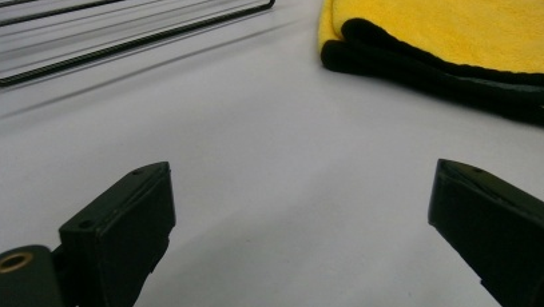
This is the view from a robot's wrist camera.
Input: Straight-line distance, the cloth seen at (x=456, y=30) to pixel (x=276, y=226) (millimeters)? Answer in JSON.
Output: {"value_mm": 211}
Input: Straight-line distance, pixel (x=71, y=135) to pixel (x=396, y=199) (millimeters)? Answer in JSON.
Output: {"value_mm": 169}
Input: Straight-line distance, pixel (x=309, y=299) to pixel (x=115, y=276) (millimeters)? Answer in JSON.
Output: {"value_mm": 78}
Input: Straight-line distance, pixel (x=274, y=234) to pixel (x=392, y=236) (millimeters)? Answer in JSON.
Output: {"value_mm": 55}
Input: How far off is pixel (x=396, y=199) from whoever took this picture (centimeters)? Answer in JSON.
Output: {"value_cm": 14.5}
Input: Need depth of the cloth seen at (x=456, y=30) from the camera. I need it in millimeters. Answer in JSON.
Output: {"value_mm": 222}
